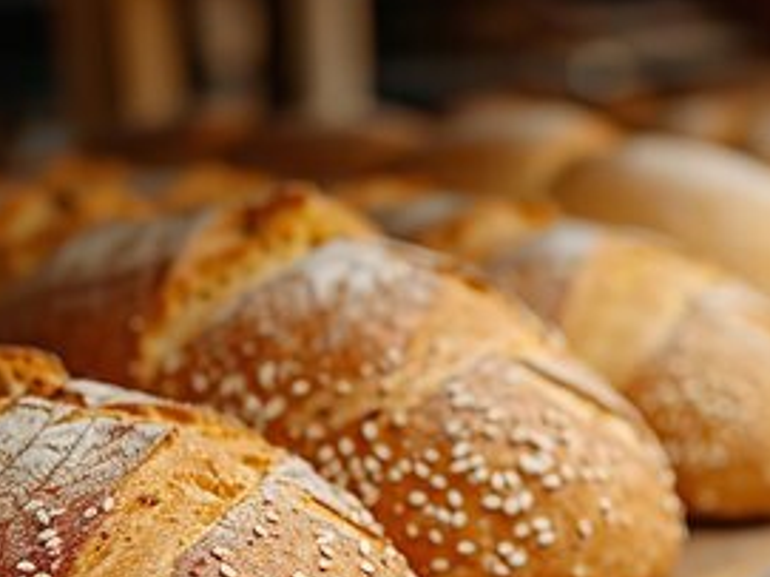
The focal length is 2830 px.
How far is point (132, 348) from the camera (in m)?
0.868
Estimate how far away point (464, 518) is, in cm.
83.6
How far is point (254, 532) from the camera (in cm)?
74.9
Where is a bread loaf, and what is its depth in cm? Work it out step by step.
Pixel: (379, 399)
Edge pixels: (83, 234), (674, 558)
Size in the image = √((674 − 83)² + (558 − 234)²) = 674 px
True size ≈ 20.4 cm
Distance = focal length × true size ÷ size in the image = 2830 × 20.4 ÷ 674 = 85.7 cm
